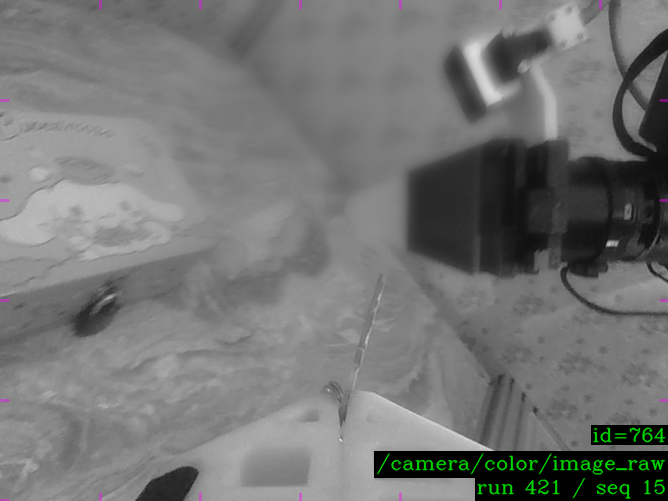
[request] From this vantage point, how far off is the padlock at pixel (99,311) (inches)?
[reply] Around 12.3 inches
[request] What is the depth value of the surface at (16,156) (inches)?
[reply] Around 11.0 inches
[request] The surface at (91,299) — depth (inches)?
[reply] Around 12.0 inches
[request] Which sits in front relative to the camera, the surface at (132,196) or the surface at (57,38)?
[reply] The surface at (132,196)
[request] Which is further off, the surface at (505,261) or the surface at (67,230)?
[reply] The surface at (67,230)
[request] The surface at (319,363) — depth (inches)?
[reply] Around 18.6 inches
